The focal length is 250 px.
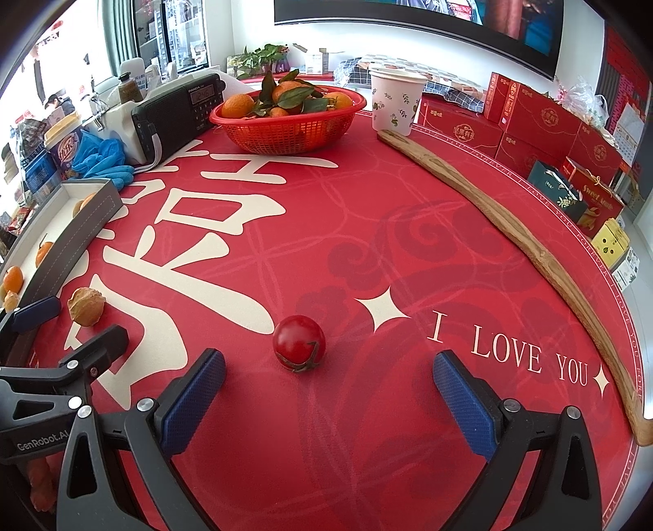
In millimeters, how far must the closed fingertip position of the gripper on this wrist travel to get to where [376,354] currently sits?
25

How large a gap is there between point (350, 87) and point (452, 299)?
152.3cm

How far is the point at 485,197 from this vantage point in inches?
7.41

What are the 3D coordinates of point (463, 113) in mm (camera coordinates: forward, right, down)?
(925, 676, -830)

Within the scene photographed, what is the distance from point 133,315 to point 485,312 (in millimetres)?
221

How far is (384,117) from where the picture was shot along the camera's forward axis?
0.844 ft

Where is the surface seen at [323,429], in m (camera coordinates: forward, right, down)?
(0.097, -0.003, 0.066)

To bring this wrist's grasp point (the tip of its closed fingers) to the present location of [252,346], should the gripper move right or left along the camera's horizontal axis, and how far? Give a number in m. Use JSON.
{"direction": "left", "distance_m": 0.040}

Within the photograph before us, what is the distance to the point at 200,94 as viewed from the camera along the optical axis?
0.250 meters

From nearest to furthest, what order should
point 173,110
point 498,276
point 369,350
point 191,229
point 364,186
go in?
point 369,350
point 498,276
point 191,229
point 364,186
point 173,110

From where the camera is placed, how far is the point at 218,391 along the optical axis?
4.12 inches

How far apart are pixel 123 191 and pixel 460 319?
1.186ft

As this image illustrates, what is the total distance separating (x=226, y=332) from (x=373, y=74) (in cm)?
30.4

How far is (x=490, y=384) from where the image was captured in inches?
4.11

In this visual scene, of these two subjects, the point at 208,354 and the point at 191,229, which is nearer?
the point at 208,354

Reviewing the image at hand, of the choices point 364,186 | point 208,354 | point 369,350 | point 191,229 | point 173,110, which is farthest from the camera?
point 173,110

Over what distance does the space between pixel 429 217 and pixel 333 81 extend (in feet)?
4.997

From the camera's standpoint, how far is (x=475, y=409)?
6.7 centimetres

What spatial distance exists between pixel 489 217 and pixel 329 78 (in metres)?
1.552

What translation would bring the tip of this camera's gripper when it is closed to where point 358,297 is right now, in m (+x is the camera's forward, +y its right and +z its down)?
(0.008, 0.015, -0.027)

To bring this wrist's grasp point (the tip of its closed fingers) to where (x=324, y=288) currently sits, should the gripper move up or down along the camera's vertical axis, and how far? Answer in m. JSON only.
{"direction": "up", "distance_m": 0.031}

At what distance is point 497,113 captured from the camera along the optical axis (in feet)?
2.876

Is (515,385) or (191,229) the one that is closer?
(515,385)

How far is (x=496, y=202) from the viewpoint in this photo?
185 millimetres

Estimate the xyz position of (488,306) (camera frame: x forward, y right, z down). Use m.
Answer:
(0.133, 0.099, 0.017)

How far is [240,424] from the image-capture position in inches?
3.78

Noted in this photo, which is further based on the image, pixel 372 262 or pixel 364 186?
pixel 364 186
